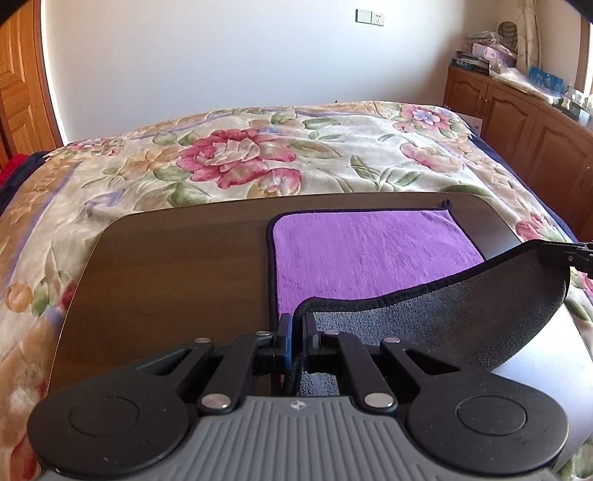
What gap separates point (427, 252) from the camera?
1.053 feet

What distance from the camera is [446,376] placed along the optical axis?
6.7cm

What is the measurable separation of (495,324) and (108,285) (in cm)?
40.5

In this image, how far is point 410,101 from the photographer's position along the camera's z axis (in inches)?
56.60

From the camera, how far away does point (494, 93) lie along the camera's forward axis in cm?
98.3

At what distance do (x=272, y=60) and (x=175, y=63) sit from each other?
0.526 metres

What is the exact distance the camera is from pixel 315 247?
12.65 inches

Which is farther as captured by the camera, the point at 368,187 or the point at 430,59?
the point at 430,59

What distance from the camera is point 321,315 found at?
166 mm

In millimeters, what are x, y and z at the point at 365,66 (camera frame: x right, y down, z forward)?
(379, -1085, 1268)

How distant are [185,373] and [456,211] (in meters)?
0.449

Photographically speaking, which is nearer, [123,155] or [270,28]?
[123,155]

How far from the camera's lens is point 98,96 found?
107.4 cm

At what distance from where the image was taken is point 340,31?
43.69 inches

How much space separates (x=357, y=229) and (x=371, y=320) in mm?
192

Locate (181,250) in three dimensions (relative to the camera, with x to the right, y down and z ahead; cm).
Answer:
(-14.6, -0.7, 32.2)

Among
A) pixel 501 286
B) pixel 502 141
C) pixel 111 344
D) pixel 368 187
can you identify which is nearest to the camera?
pixel 501 286

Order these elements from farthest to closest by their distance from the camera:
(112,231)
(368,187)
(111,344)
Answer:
(368,187)
(112,231)
(111,344)

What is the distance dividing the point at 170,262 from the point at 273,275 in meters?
0.129

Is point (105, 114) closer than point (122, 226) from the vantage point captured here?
No

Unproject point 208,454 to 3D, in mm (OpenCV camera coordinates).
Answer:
(-18, 39, 42)

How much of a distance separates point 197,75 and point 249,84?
0.971ft

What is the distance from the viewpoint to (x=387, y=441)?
4.6 centimetres
